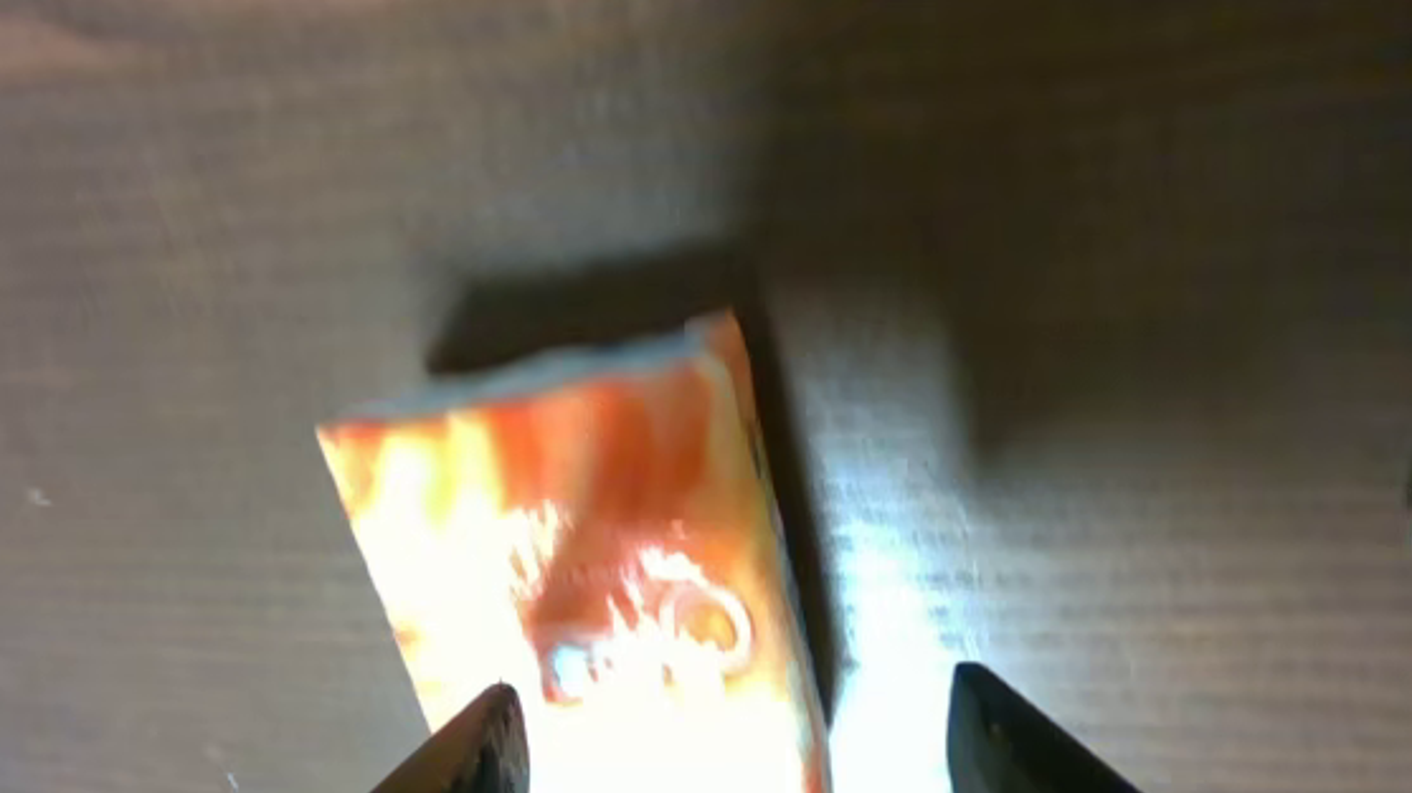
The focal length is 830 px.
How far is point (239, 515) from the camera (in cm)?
14.1
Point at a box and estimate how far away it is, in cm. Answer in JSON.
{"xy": [589, 601], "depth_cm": 9.8}
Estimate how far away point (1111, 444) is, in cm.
10.9
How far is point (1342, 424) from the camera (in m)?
0.10
